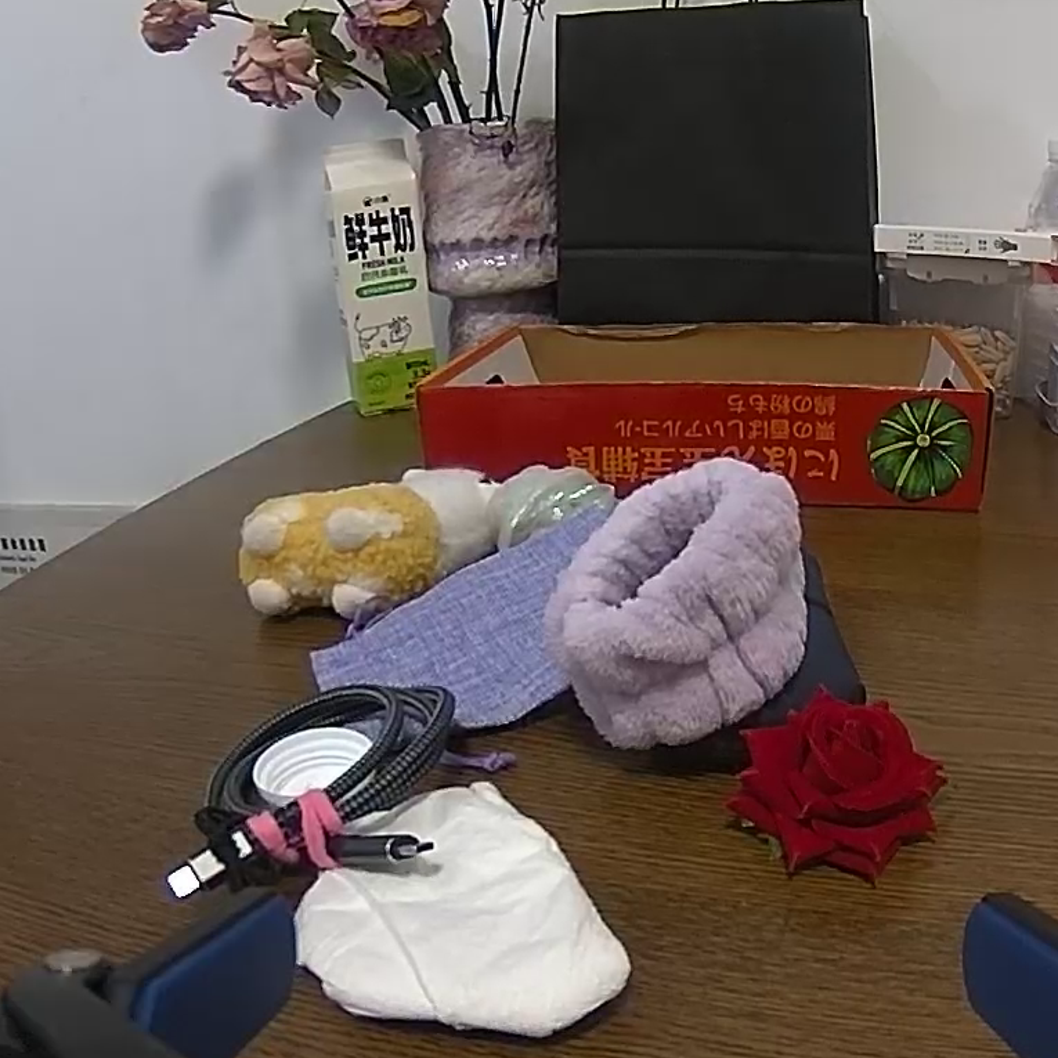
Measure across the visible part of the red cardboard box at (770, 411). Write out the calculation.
Real span ~ 32.2 cm
Edges: (416, 397), (990, 420)
Span in pixels = sqrt((990 - 416)**2 + (420 - 397)**2) = 574 px
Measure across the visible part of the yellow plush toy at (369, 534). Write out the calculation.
Real span ~ 5.1 cm
Edges: (360, 486), (383, 600)
Span in pixels = sqrt((383 - 360)**2 + (600 - 486)**2) = 116 px
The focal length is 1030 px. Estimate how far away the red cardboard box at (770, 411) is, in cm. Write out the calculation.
Distance from the camera = focal length * real span / span in pixels = 1030 * 32.2 / 574 = 57.8 cm
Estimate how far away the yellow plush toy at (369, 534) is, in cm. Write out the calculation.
Distance from the camera = focal length * real span / span in pixels = 1030 * 5.1 / 116 = 45.3 cm
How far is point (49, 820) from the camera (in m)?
0.323
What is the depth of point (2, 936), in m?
0.268
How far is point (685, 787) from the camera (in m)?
0.332
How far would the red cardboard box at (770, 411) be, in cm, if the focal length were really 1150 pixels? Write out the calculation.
Distance from the camera = focal length * real span / span in pixels = 1150 * 32.2 / 574 = 64.5 cm
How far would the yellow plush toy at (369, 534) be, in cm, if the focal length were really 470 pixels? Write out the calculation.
Distance from the camera = focal length * real span / span in pixels = 470 * 5.1 / 116 = 20.7 cm
